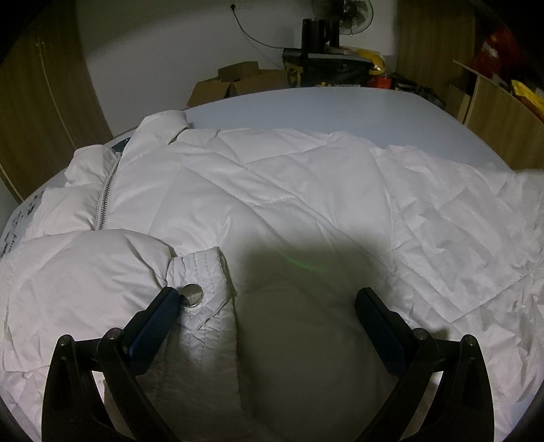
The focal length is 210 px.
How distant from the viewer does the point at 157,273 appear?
0.110 metres

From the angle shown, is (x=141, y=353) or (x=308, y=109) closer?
(x=141, y=353)

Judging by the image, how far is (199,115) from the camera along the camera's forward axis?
0.344 meters

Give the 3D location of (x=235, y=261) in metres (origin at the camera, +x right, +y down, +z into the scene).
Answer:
(-0.019, 0.020, 0.118)

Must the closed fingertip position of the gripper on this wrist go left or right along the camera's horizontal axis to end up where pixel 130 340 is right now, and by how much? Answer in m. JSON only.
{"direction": "left", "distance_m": 0.051}

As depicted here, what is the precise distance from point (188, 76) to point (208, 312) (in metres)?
1.621

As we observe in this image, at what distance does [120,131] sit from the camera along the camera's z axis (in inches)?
48.09

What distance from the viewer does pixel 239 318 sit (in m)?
0.099

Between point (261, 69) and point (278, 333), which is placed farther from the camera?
point (261, 69)

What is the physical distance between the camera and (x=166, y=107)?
4.091 ft

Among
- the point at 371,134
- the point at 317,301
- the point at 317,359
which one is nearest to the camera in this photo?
the point at 317,359

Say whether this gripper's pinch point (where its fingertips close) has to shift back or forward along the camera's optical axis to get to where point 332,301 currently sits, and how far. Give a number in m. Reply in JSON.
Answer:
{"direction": "back", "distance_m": 0.026}

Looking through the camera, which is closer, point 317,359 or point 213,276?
point 317,359

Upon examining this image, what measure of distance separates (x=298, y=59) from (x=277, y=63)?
32.5cm

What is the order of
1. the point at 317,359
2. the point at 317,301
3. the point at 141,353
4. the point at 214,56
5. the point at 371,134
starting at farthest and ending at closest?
the point at 214,56 > the point at 371,134 > the point at 317,301 > the point at 317,359 > the point at 141,353

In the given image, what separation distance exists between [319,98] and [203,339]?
44.2 cm

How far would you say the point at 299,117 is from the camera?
11.88 inches

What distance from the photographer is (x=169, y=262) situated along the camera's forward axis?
4.63 inches

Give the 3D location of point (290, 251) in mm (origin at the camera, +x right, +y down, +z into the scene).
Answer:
(13, 14, 120)

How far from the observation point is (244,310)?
0.101 m

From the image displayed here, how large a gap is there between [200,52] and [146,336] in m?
1.639

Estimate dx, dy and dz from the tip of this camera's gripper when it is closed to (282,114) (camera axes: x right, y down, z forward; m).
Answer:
(0.022, -0.221, 0.181)

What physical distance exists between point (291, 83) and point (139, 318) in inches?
60.48

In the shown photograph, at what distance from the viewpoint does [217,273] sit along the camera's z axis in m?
0.108

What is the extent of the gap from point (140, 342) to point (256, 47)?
171.1cm

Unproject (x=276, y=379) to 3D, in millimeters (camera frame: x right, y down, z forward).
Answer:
(4, 71, 79)

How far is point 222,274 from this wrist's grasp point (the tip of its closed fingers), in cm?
3.4
